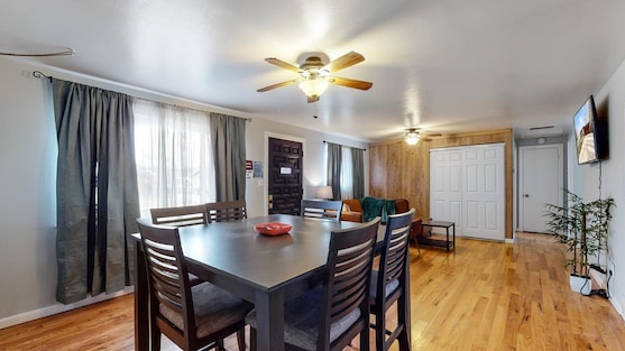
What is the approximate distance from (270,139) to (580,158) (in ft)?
13.5

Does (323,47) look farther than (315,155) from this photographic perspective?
No

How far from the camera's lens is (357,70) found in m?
2.66

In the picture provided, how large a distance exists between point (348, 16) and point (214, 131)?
8.25 feet

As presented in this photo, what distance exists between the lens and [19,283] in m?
2.28

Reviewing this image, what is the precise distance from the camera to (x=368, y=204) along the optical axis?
17.9 feet

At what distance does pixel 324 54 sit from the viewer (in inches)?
90.0

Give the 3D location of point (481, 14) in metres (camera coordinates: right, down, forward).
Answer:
(1.03, -0.99, 1.83)

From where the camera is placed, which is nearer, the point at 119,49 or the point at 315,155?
the point at 119,49

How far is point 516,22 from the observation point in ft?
6.41

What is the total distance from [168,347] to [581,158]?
4.85 m

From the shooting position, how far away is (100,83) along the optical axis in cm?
275

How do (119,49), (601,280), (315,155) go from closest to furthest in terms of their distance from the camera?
(119,49) < (601,280) < (315,155)

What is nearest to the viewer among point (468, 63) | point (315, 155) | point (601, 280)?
point (468, 63)

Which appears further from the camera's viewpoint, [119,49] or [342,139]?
[342,139]

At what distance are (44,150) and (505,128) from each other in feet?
22.7

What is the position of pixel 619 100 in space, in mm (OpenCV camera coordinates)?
(2753, -672, 2760)

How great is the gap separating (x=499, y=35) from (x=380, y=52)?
0.80 metres

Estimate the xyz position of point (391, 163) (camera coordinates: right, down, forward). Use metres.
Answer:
(1.91, -0.30, 7.18)

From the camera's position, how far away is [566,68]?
9.22 feet

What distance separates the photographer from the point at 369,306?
146 centimetres

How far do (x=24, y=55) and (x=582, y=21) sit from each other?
4098 mm

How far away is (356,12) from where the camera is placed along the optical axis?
1.75 metres
